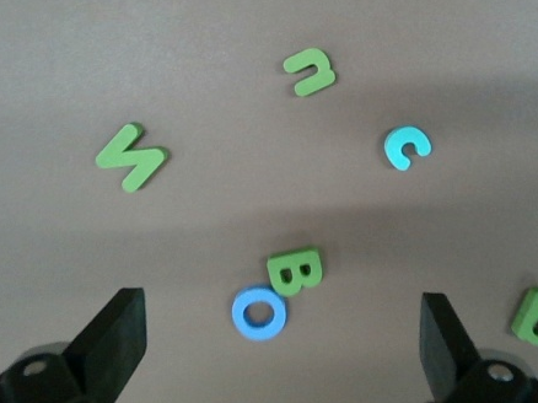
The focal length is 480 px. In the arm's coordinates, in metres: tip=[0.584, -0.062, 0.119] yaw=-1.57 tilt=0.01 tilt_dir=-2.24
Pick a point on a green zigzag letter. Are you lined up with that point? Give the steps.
Green zigzag letter: at (117, 155)
Spot straight below the gripper: (294, 221)
Error right in the picture ≈ -0.101 m
Error up in the picture ≈ 0.043 m
Picture right, in the arm's axes = (cos(yaw), sin(yaw)) = (cos(-1.57), sin(-1.57)) = (0.001, -1.000)
Picture up, in the arm's axes = (-sin(yaw), cos(yaw)) = (1.000, 0.001)
Move = error right × picture right + error up × picture up = -0.101 × (0.001, -1.000) + 0.043 × (1.000, 0.001) = (0.043, 0.101) m
New position = tip + move = (0.584, -0.062) + (0.043, 0.101) = (0.627, 0.039) m
Length of the move = √(0.043² + 0.101²) = 0.110 m
Lined up (within 0.02 m)? 0.110 ≥ 0.02, so no
